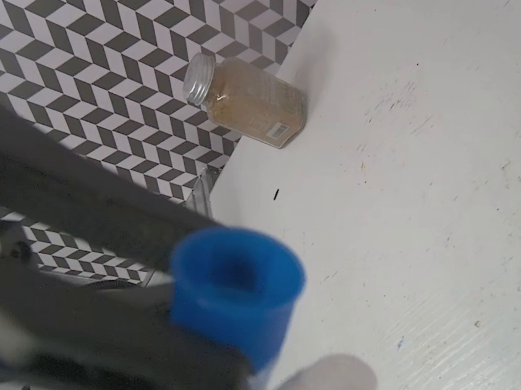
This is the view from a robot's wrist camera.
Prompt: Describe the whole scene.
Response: A dark gripper reaches in from the left, with a blue cup-like object by its jaws. Beyond it is a scuffed white surface with a jar of tan contents lying near its edge. A geometric pattern in black, grey and white fills the upper left.

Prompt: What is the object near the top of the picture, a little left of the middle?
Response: It is a clear jar with a silver lid and tan contents.

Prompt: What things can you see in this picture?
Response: A jar with a metallic lid, a blue cup-like object, dark gripper parts, a white surface and a black, grey and white patterned backdrop.

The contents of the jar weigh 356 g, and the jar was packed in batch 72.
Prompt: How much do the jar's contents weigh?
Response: 356 g

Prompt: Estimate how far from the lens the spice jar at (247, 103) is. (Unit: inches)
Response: 15.2

